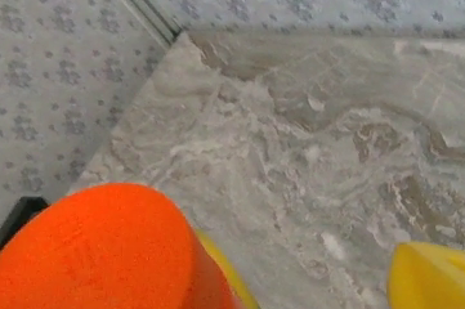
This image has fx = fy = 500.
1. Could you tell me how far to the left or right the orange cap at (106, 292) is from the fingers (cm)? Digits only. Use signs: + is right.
-1.2
